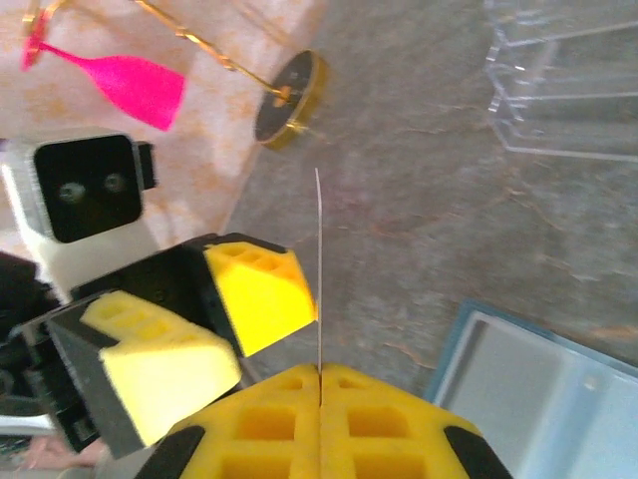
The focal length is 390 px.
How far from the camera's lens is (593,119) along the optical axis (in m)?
0.234

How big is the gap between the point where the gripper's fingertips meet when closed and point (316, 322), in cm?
27.9

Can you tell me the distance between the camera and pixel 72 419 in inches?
6.28

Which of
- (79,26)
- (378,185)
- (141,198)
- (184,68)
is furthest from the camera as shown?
(184,68)

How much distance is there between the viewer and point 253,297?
0.172 m

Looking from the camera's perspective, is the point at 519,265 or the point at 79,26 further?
the point at 79,26

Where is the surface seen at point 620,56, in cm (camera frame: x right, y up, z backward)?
(18.0, 10.9, -23.4)

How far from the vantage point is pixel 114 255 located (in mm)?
183

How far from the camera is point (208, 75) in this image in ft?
2.133

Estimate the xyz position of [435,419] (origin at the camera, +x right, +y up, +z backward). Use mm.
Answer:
(19, -31, -65)

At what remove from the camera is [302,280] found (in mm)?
158

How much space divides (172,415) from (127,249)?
97 millimetres

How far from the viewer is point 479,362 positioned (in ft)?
0.772

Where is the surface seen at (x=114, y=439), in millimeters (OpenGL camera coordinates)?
(-71, -69, -132)

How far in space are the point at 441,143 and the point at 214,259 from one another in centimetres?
22.5

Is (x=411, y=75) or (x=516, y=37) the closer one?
(x=516, y=37)

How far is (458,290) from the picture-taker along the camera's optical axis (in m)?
0.265

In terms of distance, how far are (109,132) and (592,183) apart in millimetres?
255

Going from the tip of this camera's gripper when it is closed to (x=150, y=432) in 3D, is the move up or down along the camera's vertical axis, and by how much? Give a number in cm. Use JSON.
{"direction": "down", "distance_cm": 2.5}

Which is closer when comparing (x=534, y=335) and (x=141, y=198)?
(x=141, y=198)

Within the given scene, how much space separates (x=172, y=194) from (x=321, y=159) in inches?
12.91

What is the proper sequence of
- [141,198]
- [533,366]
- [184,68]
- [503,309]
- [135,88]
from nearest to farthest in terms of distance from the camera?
1. [141,198]
2. [533,366]
3. [503,309]
4. [135,88]
5. [184,68]

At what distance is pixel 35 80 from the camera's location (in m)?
0.536

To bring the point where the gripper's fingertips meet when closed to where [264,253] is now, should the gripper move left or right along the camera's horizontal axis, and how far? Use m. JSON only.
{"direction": "left", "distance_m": 0.028}

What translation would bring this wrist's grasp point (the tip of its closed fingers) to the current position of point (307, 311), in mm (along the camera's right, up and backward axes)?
(-7, 5, -62)

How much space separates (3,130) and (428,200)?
0.580 metres

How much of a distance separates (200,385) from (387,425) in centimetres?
7.0
